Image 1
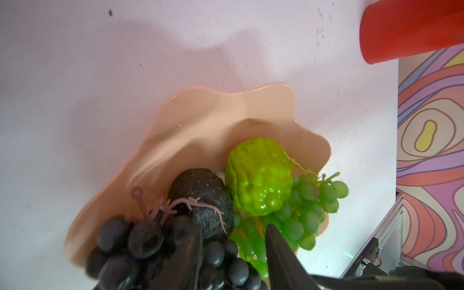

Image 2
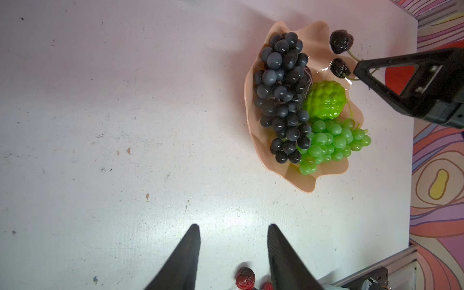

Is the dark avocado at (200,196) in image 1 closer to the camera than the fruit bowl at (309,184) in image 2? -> Yes.
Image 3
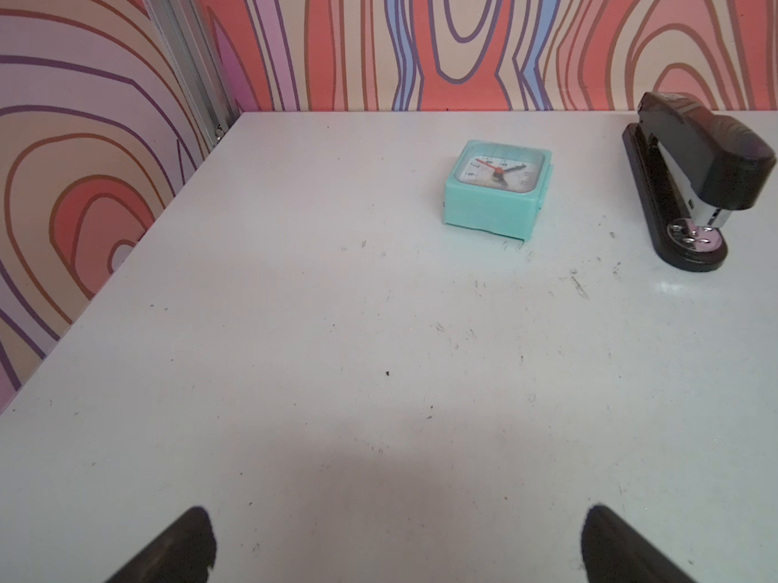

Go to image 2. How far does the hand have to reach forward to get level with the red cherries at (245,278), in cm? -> 8.6
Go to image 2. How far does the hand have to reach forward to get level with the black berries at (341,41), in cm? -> 18.0
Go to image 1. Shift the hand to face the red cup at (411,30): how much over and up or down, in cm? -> right: 29.0; up: 12.2
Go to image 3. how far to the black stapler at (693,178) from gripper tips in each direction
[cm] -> right: 16.8; up: 5.5; forward: 15.7
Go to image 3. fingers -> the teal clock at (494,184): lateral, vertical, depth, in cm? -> right: 6.5; up: 4.8; forward: 18.7
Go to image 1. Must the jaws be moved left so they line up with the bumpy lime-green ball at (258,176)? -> No.
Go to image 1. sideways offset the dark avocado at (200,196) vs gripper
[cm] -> left: 2.5
